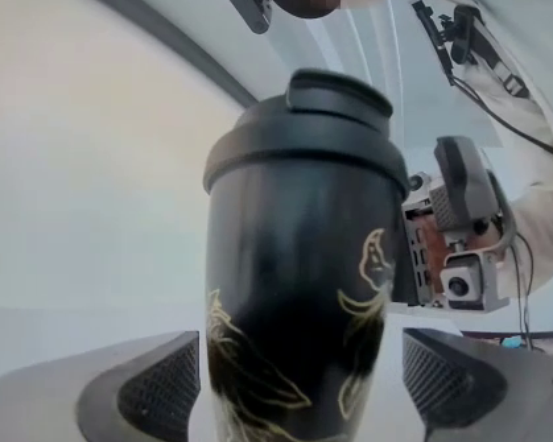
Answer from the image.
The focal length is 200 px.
### How far away does the spot at pixel (445, 100) sit from the point where this was shot? No need to be exact.
approximately 135 cm

### If you measured from the camera, would the spot at pixel (156, 106) or the spot at pixel (247, 96) be closer?
the spot at pixel (156, 106)

### Which of the spot at pixel (174, 144) or the spot at pixel (152, 304) is the shorter distance from the camera?
the spot at pixel (152, 304)

### Give me the depth of the spot at pixel (162, 67). No need to be exact.
approximately 75 cm

### Looking at this photo, what's the depth of the spot at pixel (161, 184)? No need to be exact.
approximately 80 cm

